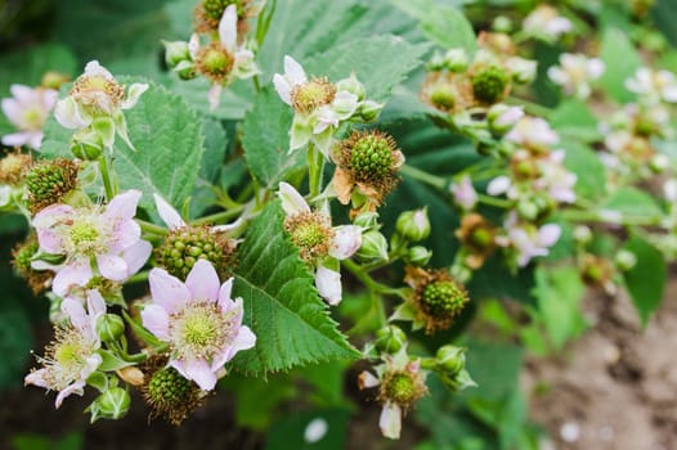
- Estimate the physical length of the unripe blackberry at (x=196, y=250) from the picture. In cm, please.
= 1.9
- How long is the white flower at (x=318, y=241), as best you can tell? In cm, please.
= 3.1
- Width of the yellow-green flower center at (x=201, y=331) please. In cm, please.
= 1.6
